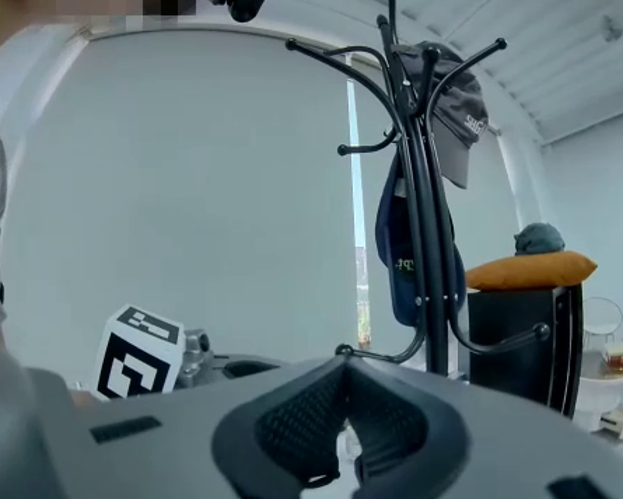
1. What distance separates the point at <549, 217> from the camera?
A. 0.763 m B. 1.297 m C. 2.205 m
B. 1.297 m
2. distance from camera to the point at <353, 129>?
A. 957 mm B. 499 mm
A. 957 mm
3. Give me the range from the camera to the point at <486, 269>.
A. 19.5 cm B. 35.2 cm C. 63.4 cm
C. 63.4 cm
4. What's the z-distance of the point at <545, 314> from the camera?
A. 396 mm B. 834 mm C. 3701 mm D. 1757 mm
A. 396 mm
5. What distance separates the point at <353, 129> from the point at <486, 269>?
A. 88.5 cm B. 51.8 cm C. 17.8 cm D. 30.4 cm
A. 88.5 cm
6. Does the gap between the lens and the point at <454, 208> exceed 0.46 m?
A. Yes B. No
A. Yes
